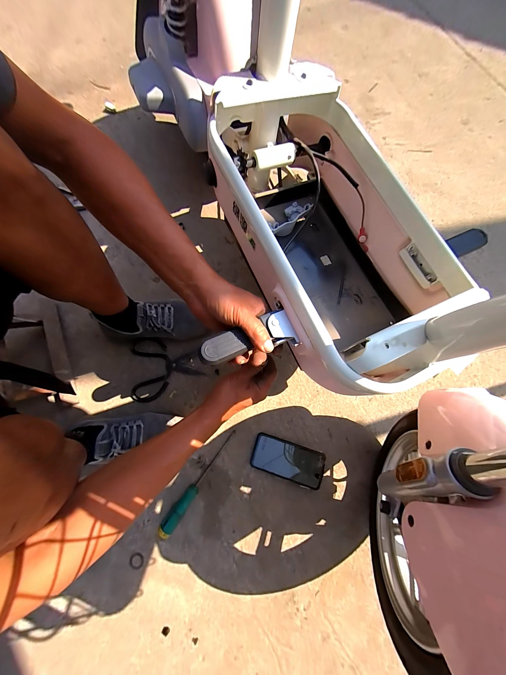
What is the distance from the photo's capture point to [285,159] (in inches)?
18.08

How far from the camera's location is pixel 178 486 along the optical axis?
20.92 inches

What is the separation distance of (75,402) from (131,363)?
5.91 inches

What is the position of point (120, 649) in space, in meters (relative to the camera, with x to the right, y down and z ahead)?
(-0.273, 0.641, 0.472)

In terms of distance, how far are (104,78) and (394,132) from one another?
0.977 m

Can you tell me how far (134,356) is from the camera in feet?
1.922

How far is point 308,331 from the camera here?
305 millimetres

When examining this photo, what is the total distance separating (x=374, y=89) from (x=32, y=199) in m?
1.170

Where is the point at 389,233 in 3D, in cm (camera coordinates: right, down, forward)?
(25.1, -19.1, 42.3)

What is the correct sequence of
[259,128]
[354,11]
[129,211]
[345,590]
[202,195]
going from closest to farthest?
[129,211] < [259,128] < [345,590] < [202,195] < [354,11]

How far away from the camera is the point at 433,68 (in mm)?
824

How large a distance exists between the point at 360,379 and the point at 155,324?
0.428m

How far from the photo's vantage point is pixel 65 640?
47.0cm

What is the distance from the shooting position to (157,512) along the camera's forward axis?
1.708 feet

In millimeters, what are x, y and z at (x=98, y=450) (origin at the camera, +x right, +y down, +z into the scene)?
(-300, 219, 445)

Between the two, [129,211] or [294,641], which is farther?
[294,641]

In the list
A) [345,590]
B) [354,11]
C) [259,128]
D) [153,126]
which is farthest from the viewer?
[354,11]

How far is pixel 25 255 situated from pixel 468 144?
1.195 metres

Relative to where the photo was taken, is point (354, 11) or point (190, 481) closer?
point (190, 481)

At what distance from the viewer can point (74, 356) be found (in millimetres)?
576

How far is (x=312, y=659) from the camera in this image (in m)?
0.467

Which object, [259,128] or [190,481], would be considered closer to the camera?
[259,128]

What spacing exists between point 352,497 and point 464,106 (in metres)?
1.284
